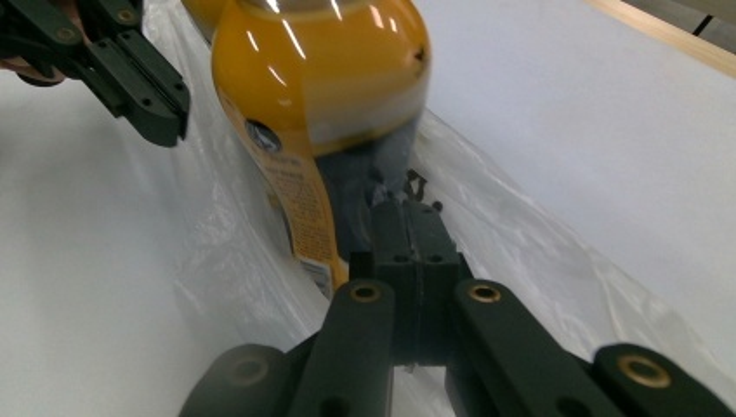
The spot at pixel x=289, y=390 appears at a camera distance of 5 cm.
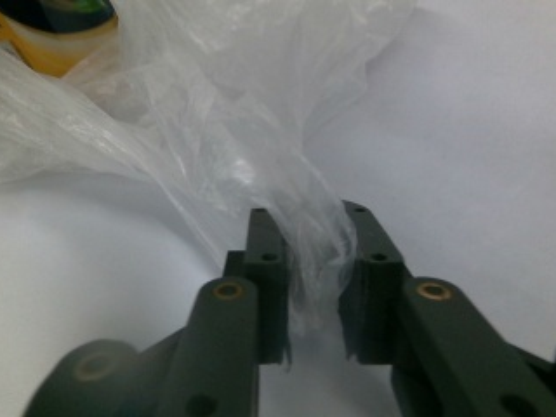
The spot at pixel x=346, y=112 appears at a camera distance of 16 cm.
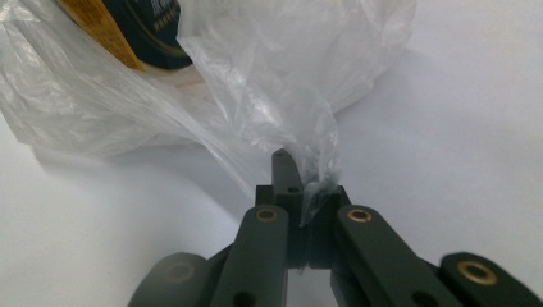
The spot at pixel x=137, y=170 appears at a camera distance of 17 cm.
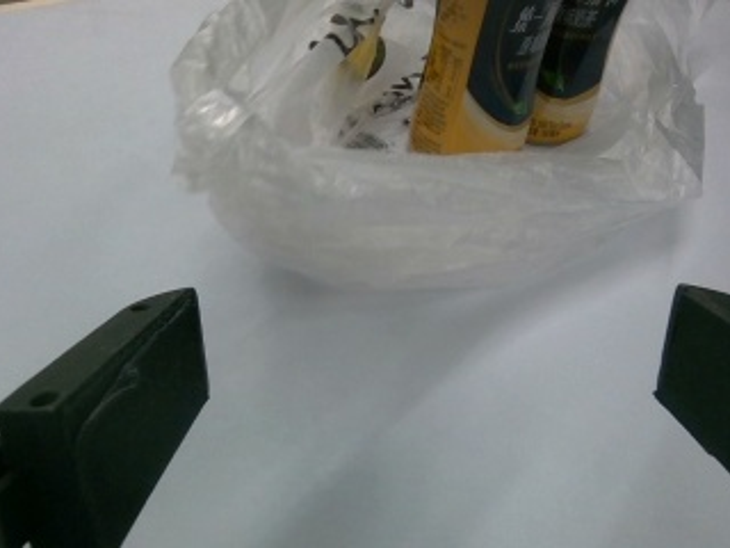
The spot at pixel x=610, y=439 appears at a camera distance of 16 cm.
